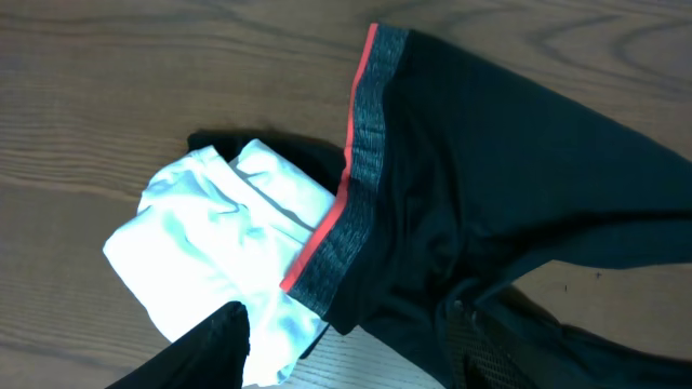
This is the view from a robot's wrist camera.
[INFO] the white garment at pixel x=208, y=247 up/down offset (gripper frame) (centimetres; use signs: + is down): 12
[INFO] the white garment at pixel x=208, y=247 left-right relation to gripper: left
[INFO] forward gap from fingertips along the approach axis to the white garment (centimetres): 20
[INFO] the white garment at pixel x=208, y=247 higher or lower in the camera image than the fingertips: higher
